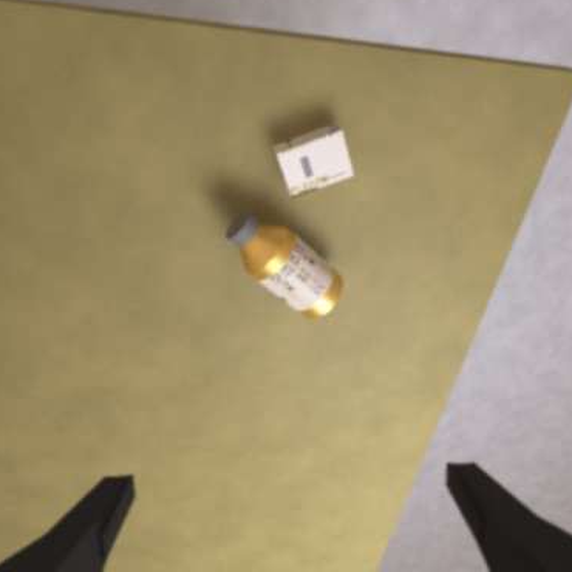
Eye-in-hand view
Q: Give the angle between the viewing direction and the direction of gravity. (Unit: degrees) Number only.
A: 35
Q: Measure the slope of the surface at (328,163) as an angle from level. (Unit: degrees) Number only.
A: 0
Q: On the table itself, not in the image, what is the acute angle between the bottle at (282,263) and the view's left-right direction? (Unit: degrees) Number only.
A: 46
